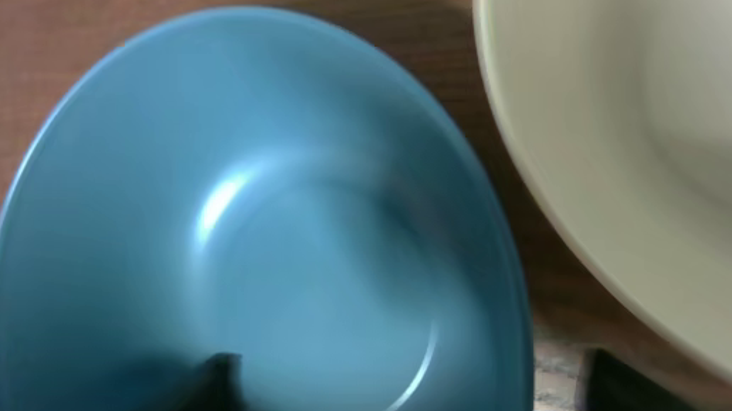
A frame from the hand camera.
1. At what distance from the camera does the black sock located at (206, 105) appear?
There isn't a black sock in this view.
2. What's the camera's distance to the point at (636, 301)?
The point at (636, 301) sits about 8.3 cm away.
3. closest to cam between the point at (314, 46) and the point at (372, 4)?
It looks like the point at (314, 46) is nearer.
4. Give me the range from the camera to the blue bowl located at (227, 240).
Around 19.9 cm.
